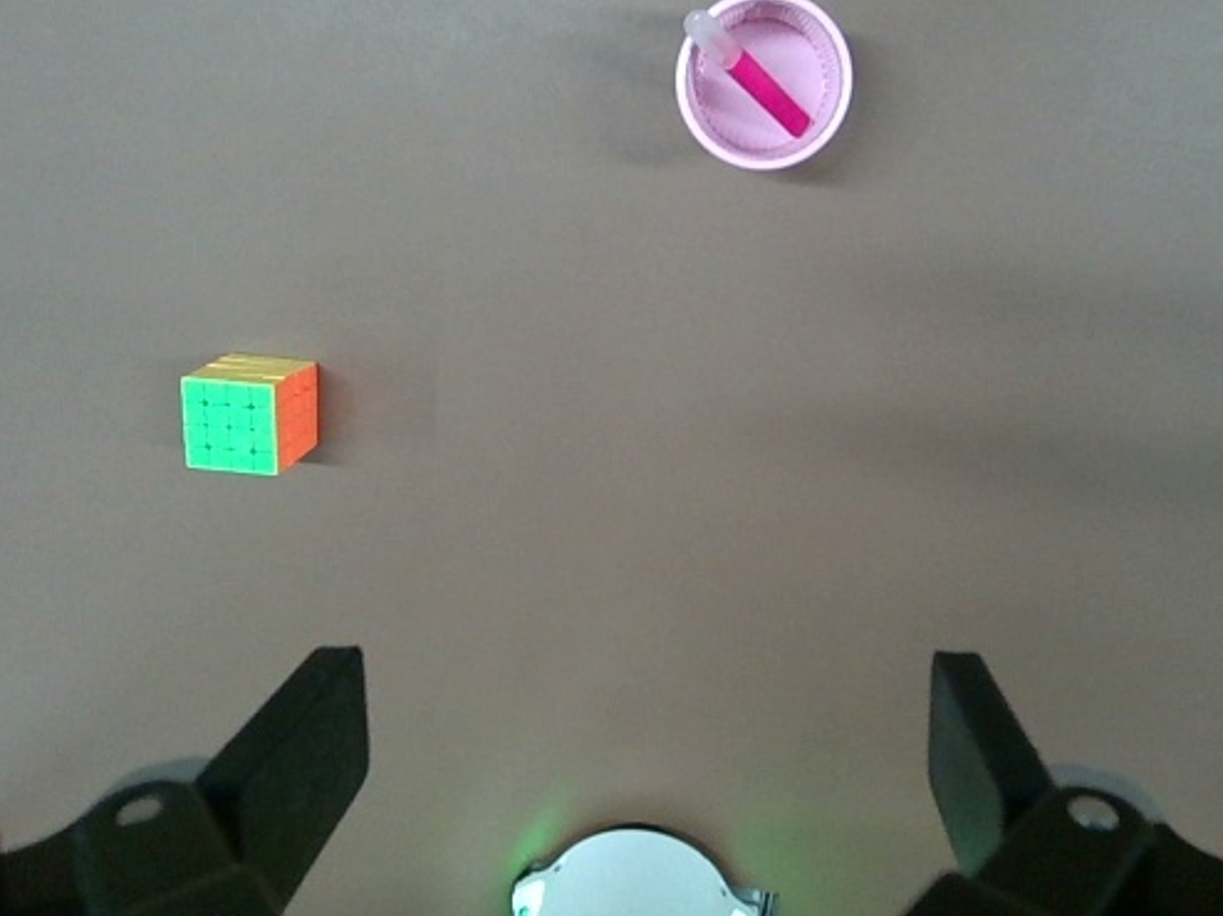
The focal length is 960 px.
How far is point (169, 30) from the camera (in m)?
0.588
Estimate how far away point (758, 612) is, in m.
0.668
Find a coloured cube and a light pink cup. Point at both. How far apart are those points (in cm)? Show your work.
Coloured cube: at (246, 399), depth: about 58.3 cm
Light pink cup: at (768, 38), depth: about 56.8 cm
Offset across the image: about 38.4 cm
Depth offset = 58.3 - 56.8 = 1.5 cm
Distance = sqrt(offset across the image^2 + depth offset^2) = sqrt(38.4^2 + 1.5^2) = 38.4 cm
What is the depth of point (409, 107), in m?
0.594
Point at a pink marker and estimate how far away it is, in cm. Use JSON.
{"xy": [709, 33], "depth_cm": 47.1}
